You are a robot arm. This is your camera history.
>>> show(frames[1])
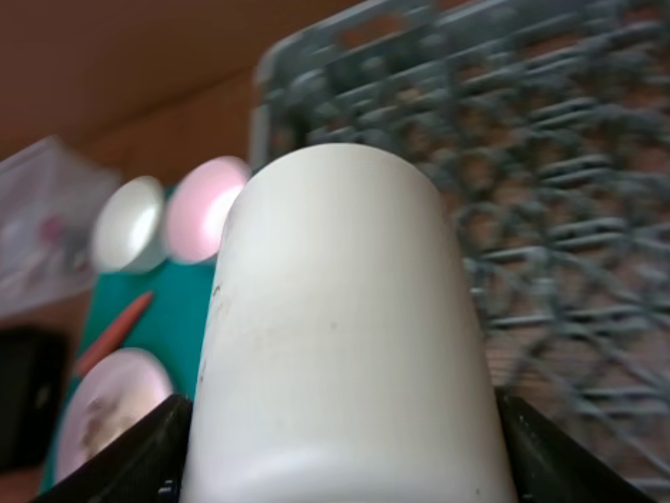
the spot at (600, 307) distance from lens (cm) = 31.5
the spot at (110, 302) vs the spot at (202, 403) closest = spot at (202, 403)
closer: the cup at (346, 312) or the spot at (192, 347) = cup at (346, 312)
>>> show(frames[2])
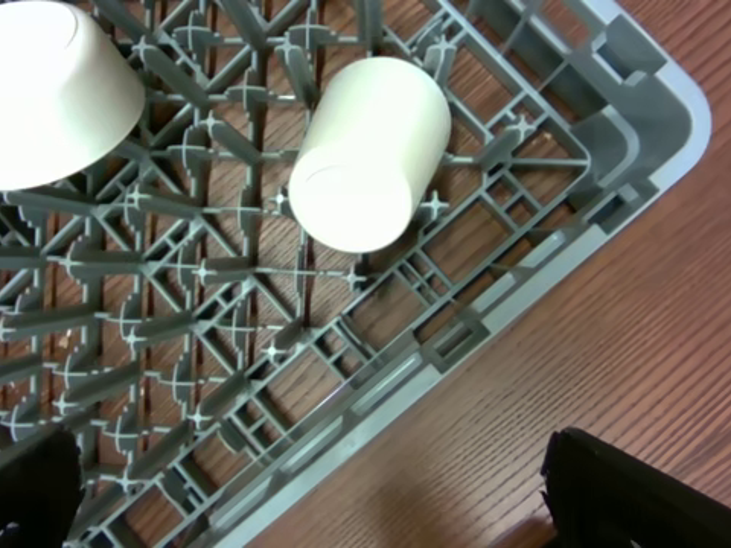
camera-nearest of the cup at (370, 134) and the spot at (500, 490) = cup at (370, 134)
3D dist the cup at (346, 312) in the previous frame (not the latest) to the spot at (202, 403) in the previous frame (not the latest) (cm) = 3.2
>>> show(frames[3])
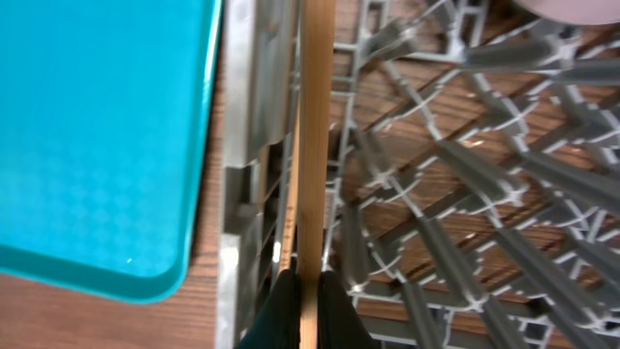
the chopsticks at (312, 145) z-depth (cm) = 7.4
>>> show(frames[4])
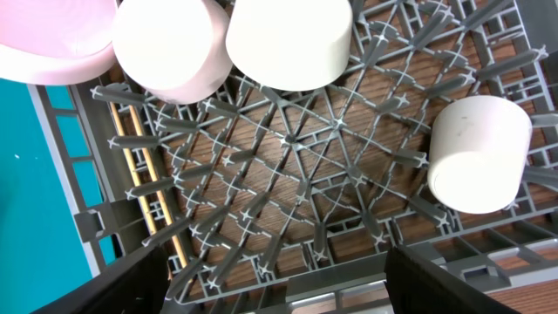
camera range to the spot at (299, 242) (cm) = 33.0
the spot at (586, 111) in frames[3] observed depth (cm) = 17.9
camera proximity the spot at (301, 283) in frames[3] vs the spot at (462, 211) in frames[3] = spot at (301, 283) in frames[3]
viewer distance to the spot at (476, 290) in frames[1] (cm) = 36.4
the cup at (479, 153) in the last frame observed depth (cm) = 19.8
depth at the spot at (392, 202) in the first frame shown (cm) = 10.0
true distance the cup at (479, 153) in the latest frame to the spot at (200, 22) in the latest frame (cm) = 24.9
